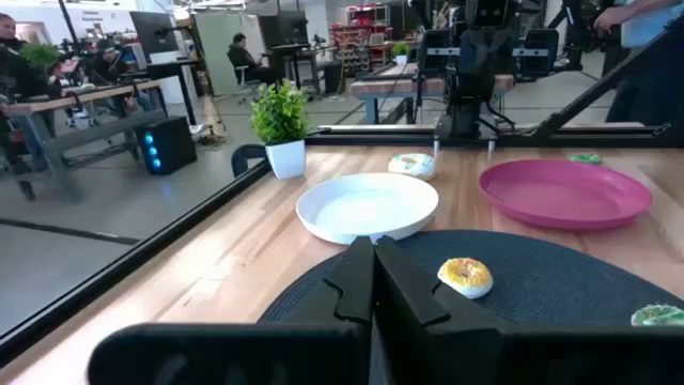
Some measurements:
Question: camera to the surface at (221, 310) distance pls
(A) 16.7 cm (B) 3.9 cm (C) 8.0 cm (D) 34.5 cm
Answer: D

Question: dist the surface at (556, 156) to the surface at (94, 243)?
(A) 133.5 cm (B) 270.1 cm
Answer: B

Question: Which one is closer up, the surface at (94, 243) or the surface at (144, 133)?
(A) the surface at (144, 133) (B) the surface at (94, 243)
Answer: B

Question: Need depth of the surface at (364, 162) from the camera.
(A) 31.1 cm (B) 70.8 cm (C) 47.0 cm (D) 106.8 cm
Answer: B

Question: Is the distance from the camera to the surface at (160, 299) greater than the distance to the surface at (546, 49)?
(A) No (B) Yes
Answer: A

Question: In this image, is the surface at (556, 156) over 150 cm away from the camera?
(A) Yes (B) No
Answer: B

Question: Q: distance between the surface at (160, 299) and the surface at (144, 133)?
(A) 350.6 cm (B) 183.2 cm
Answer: A

